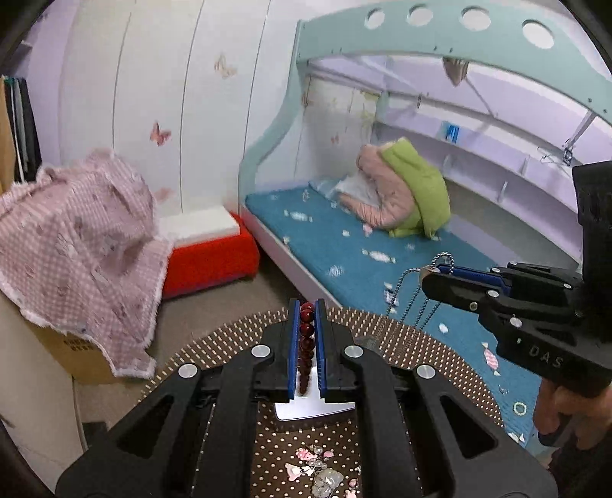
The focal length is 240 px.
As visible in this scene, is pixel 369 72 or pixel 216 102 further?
pixel 369 72

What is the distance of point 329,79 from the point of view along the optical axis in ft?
4.297

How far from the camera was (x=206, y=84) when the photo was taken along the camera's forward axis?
94.9 centimetres

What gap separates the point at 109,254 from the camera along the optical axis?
1.946 feet

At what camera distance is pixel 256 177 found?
144.4 cm

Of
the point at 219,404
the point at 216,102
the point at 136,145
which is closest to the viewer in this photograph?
the point at 219,404

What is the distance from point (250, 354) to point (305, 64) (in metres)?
1.578

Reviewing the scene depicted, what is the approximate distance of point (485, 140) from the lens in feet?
3.612

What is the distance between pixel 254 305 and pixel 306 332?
1.223 m

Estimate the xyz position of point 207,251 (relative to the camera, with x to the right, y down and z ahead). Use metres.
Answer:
(-0.501, 0.024, 1.123)

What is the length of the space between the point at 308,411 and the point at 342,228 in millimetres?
1132

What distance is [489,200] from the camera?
3.691 feet

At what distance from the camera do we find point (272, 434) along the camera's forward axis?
0.215 metres

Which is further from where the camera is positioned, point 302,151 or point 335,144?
point 335,144

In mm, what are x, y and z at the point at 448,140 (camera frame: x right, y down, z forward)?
(956, -715, 1246)

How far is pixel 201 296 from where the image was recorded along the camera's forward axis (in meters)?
1.243

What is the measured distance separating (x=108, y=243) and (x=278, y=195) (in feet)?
3.597
